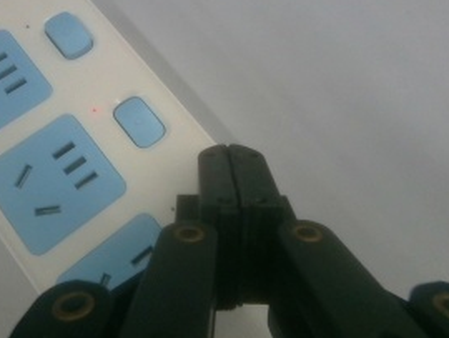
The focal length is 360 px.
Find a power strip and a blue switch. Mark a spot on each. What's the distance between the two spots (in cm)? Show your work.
Power strip: pixel (72, 139), depth ≈ 11.7 cm
Blue switch: pixel (65, 30), depth ≈ 12.8 cm
Difference in the image plane ≈ 3.9 cm
Depth difference = 12.8 − 11.7 = 1.1 cm
Total distance = √(difference in the image plane² + depth difference²) = √(3.9² + 1.1²) = 4.1 cm
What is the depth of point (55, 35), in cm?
12.7
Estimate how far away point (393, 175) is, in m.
0.153
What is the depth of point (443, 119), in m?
0.163
